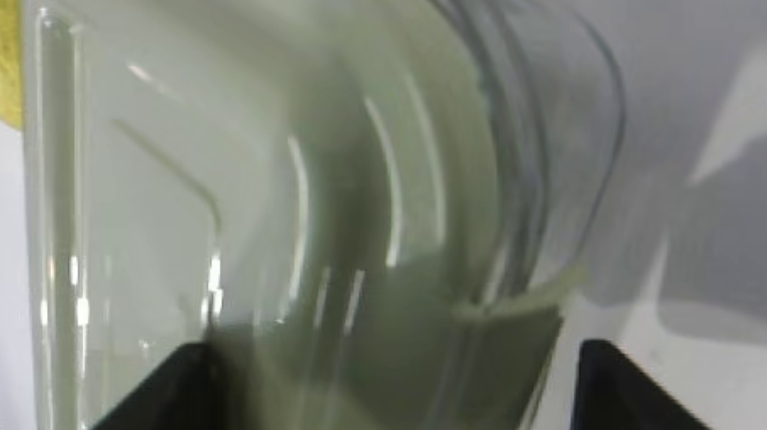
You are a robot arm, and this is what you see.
Operator: Relative to where the hand is now, is the lunch box at <263, 154> left or right?
Robot: left
Operator: Which way in the onboard image, up or down, gets the tool pointing at the lunch box at <263, 154>?
Robot: up
